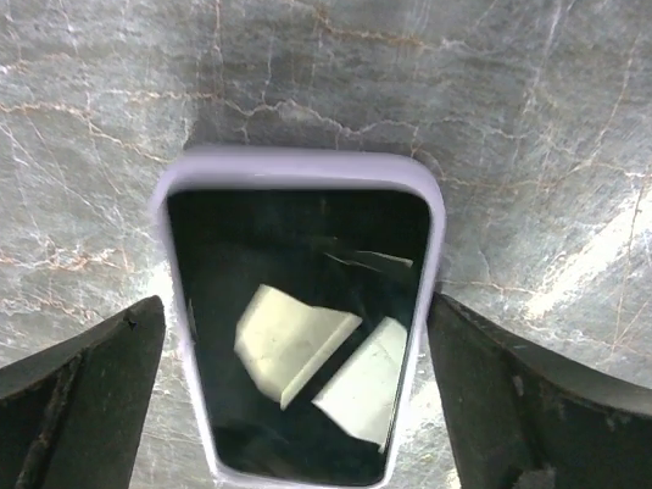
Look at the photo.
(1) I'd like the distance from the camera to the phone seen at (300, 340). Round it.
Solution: 14 centimetres
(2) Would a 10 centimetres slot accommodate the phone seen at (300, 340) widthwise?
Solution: Yes
